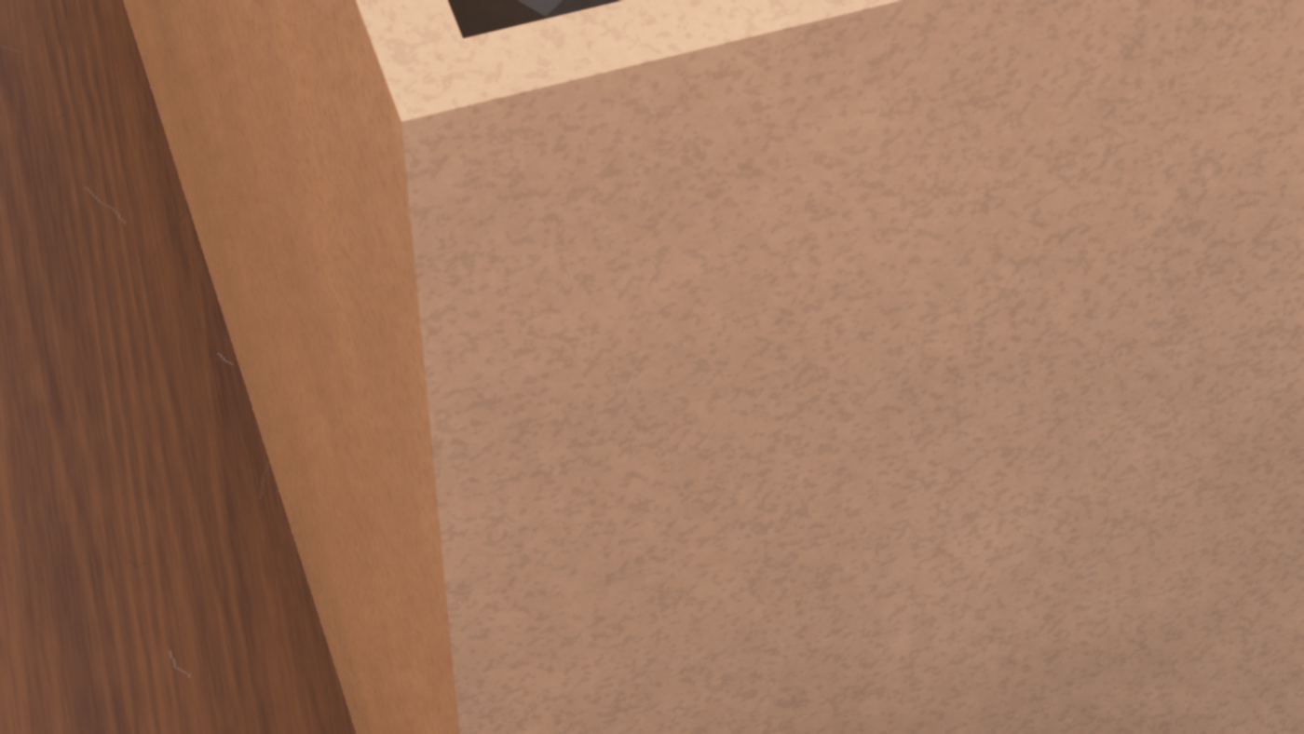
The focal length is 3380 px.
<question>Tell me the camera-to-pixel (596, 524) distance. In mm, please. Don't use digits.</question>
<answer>Three hundred forty-seven millimetres.</answer>
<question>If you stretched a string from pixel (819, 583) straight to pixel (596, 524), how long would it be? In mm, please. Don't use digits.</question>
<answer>Thirty-four millimetres.</answer>
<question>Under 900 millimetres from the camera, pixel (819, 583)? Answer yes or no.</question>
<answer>Yes.</answer>
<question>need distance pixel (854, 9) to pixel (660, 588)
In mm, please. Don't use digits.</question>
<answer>Eighty-four millimetres.</answer>
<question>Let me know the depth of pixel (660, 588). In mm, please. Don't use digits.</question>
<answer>Three hundred sixty millimetres.</answer>
